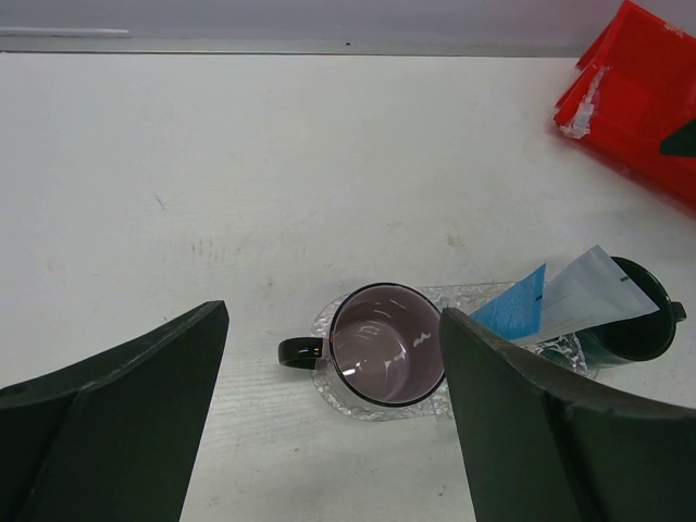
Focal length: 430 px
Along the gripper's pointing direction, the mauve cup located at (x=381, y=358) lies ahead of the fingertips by 0.094 meters.
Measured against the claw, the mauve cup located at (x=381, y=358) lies right.
